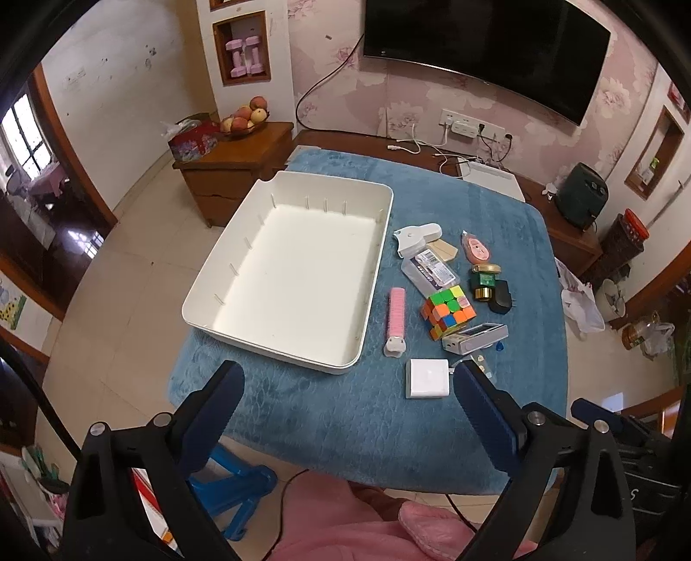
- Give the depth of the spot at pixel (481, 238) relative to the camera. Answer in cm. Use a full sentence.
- The range from the camera to the spot at pixel (481, 238) is 49 cm.
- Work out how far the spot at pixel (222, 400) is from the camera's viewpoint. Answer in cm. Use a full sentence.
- Seen from the camera, the spot at pixel (222, 400) lies at a depth of 9 cm.
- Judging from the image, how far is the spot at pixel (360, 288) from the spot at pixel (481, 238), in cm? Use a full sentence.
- Taking depth into account, the spot at pixel (360, 288) and the spot at pixel (481, 238) are 28 cm apart.
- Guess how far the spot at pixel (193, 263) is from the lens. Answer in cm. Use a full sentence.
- From where the picture was taken, the spot at pixel (193, 263) is about 134 cm away.
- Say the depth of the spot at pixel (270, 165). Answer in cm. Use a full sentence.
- The spot at pixel (270, 165) lies at roughly 105 cm from the camera.
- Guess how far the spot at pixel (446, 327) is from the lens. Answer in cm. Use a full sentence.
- In camera coordinates, the spot at pixel (446, 327) has a depth of 34 cm.
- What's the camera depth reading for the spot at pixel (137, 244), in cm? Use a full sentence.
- The distance between the lens and the spot at pixel (137, 244) is 141 cm.
